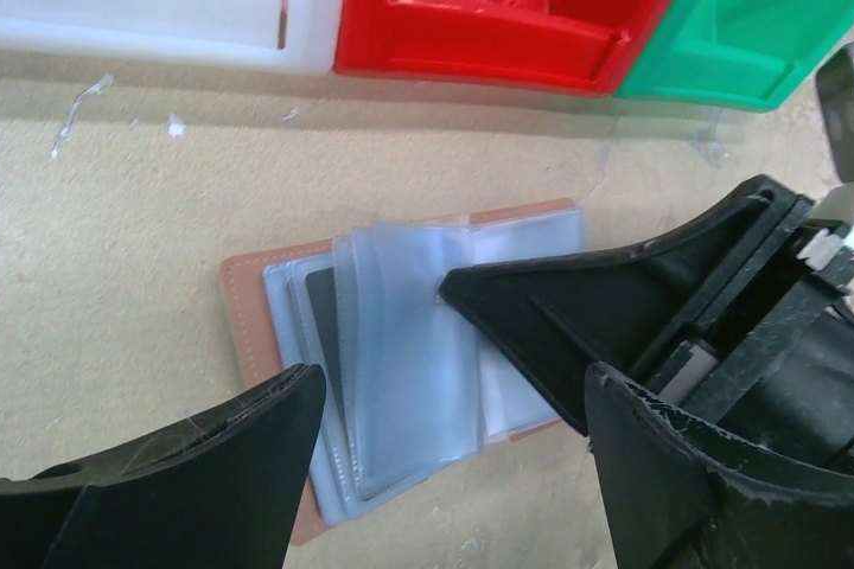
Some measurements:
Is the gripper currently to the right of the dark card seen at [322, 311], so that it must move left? Yes
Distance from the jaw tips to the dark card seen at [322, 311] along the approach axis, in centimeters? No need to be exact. 4 cm
